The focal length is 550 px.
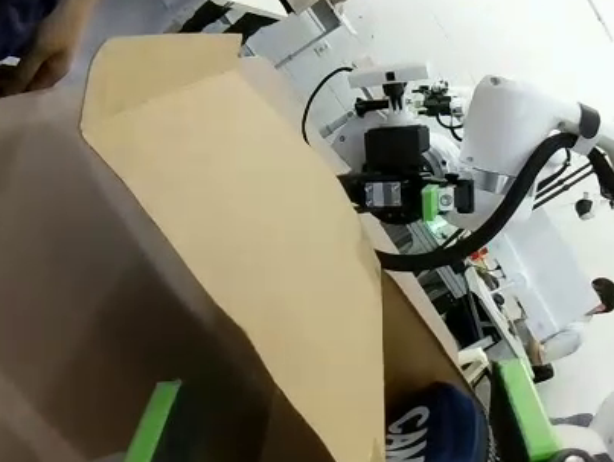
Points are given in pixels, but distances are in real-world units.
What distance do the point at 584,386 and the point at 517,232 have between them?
147.7 cm

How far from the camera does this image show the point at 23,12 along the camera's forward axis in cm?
28.6

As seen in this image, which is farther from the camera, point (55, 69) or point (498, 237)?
point (498, 237)

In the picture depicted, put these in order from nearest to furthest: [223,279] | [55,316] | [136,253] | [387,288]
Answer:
[223,279] → [55,316] → [136,253] → [387,288]

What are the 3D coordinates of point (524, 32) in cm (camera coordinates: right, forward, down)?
(156.8, 361.9, -143.9)

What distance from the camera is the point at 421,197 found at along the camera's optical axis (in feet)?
1.512

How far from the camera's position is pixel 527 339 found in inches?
102.32

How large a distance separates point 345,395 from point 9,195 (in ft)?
0.574

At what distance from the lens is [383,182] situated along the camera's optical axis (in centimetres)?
46.7

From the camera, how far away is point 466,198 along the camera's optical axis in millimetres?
483

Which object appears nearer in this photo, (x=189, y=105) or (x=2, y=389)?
(x=2, y=389)

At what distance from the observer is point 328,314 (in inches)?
9.37

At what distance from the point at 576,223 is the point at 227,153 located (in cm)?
322.7

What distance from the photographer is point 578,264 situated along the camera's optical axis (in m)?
2.402

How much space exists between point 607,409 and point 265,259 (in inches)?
34.87

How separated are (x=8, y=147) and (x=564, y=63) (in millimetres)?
4137

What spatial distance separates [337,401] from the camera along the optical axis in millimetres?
197

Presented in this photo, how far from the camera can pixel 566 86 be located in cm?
370.3

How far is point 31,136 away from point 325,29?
319.0 cm

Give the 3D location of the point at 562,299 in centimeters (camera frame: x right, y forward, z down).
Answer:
(120.3, 240.4, 32.7)

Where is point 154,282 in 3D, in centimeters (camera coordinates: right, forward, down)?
(-8.6, 30.2, 2.9)

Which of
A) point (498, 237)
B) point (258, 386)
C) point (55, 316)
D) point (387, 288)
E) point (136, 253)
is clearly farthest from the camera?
point (498, 237)
